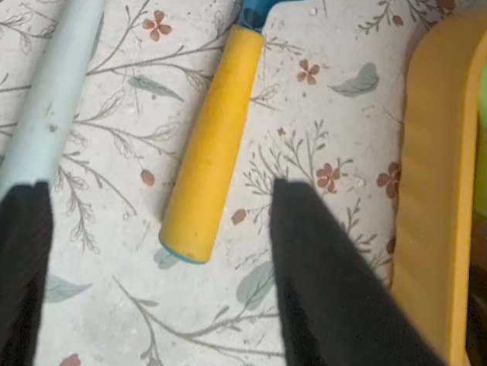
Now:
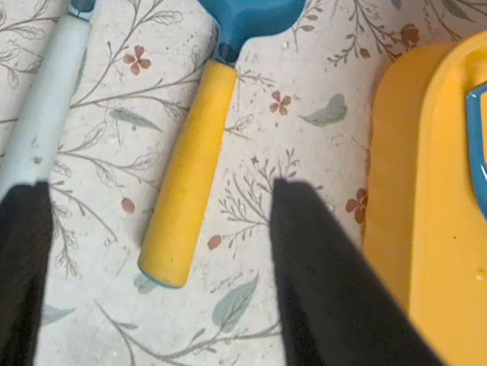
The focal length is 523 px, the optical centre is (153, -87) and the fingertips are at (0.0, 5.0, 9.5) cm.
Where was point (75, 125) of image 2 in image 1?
[92, 93]
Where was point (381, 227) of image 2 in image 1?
[418, 201]
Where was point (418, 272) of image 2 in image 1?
[459, 247]
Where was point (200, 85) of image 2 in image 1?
[224, 52]
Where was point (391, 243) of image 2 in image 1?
[430, 217]
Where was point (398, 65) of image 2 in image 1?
[432, 34]
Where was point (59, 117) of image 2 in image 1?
[75, 85]
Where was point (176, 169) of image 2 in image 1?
[199, 140]
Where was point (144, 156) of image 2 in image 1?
[165, 126]
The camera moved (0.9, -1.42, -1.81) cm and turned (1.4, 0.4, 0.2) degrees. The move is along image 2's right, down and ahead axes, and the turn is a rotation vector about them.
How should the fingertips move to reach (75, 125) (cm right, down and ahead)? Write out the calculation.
Match in image 1: (92, 93)
Lens distortion: small, but non-square pixels can throw off triangulation
Depth by eye ≈ 27.5 cm
Right of the camera ≈ -4.1 cm
Down from the camera ≈ 10.4 cm
From the fingertips = (right, down, depth) − fingertips = (-4.1, 10.4, 27.5) − (0.0, 5.0, 9.5) = (-4.1, 5.4, 18.0) cm
Would closing now pinch that exact spot? no
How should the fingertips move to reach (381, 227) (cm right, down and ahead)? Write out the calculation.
Match in image 1: (418, 201)
Lens distortion: small
Corrected for the turn = (418, 201) rotated by (-1.4, -0.4, -0.2) degrees = (418, 216)
Disparity in x = 418 − 381 = 37 px
Pixels from centre = 418 − 153 = 265 px
Depth = (focal length × move right − pixels from centre × move ahead) ÷ disparity = (523 × 0.9 − 265 × (-1.81)) ÷ 37 = (470.7 − (-479.65)) ÷ 37 = 950.35 ÷ 37 = 25.7 cm
Right of the camera ≈ 11.2 cm
Down from the camera ≈ 14.4 cm
From the fingertips = (right, down, depth) − fingertips = (11.2, 14.4, 25.7) − (0.0, 5.0, 9.5) = (11.2, 9.4, 16.2) cm
Would closing now pinch that exact spot? no
